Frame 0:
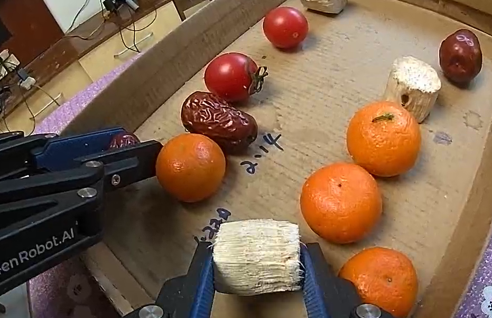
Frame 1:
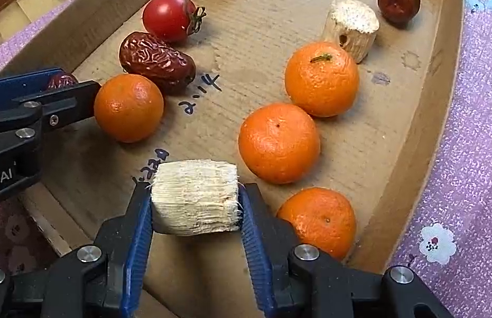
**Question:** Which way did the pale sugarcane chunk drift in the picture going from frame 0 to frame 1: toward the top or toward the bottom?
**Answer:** toward the top

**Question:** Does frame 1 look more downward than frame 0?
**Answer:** yes

